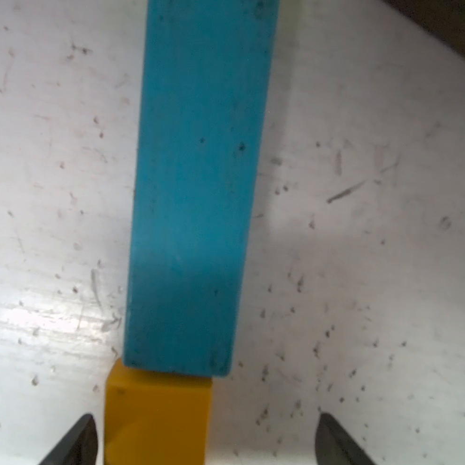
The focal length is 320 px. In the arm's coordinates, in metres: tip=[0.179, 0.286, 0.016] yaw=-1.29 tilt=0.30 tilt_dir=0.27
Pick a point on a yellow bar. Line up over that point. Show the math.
Yellow bar: pixel (156, 460)
Spot straight below the gripper: (209, 430)
Gap right in the picture ≈ -0.014 m
Gap up in the picture ≈ -0.003 m
Picture right, in the arm's axes = (cos(yaw), sin(yaw)) = (cos(-1.29), sin(-1.29)) = (0.277, -0.961)
Picture up, in the arm's axes = (-sin(yaw), cos(yaw)) = (0.961, 0.277)
Move = gap right * picture right + gap up * picture up = -0.014 * (0.277, -0.961) + (-0.003) * (0.961, 0.277) = (-0.007, 0.013) m
Target = tip + move = (0.179, 0.286) + (-0.007, 0.013) = (0.172, 0.299) m
Distance to move = sqrt((-0.007)^2 + 0.013^2) = 0.015 m
Lined up before moving (within 0.02 m)? 0.015 < 0.02, so yes
